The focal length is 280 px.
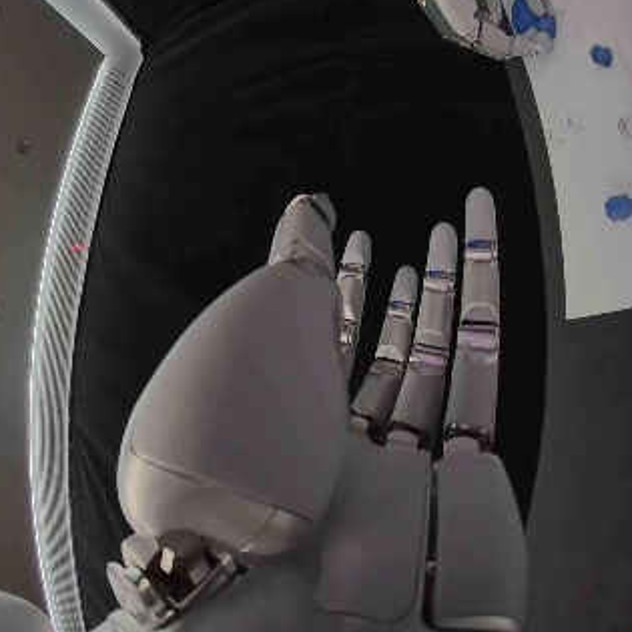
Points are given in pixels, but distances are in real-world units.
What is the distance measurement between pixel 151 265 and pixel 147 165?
0.364 m

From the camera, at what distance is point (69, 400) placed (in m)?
0.963

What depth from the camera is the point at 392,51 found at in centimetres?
59.6

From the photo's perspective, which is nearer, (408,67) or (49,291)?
(408,67)

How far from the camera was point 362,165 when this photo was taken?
0.606 metres

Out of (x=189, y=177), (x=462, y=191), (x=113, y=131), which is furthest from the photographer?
(x=113, y=131)

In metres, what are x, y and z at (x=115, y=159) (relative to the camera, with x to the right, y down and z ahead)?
(-0.950, -0.573, 0.990)

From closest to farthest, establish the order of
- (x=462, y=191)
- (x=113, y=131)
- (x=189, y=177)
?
(x=462, y=191), (x=189, y=177), (x=113, y=131)

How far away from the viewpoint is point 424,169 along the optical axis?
1.828 ft

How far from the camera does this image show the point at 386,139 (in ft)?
1.935

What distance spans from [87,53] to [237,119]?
40.78 inches

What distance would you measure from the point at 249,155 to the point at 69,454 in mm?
1410

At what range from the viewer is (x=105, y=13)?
2.585 ft

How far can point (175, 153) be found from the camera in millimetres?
832

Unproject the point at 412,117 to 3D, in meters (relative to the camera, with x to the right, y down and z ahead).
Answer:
(0.242, -0.372, 0.572)

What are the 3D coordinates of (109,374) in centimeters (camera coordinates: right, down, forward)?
(-78.4, 20.8, 87.3)

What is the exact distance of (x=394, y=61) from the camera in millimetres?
593

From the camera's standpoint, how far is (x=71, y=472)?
3.147 ft

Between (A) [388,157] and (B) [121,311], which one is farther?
(B) [121,311]

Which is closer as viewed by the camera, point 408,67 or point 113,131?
point 408,67

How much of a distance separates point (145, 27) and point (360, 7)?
126.3 centimetres

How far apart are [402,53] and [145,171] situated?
0.980 m

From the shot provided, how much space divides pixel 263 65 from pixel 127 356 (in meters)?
0.943
